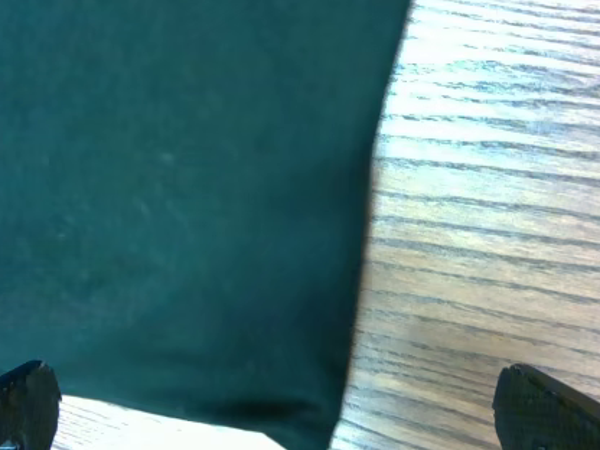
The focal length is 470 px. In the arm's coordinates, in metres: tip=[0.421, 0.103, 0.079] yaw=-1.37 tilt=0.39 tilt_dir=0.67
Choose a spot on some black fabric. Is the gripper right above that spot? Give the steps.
Black fabric: at (93, 205)
Spot straight below the gripper: (315, 292)
Gap right in the picture ≈ -0.092 m
Gap up in the picture ≈ 0.030 m
Picture right, in the arm's axes = (cos(yaw), sin(yaw)) = (cos(-1.37), sin(-1.37)) = (0.199, -0.980)
Picture up, in the arm's axes = (-sin(yaw), cos(yaw)) = (0.980, 0.199)
Move = gap right * picture right + gap up * picture up = -0.092 * (0.199, -0.980) + 0.030 * (0.980, 0.199) = (0.011, 0.096) m
Target = tip + move = (0.421, 0.103) + (0.011, 0.096) = (0.432, 0.199) m
Length of the move = sqrt(0.011^2 + 0.096^2) = 0.097 m
Lined up (within 0.02 m)? 0.097 >= 0.02, so no
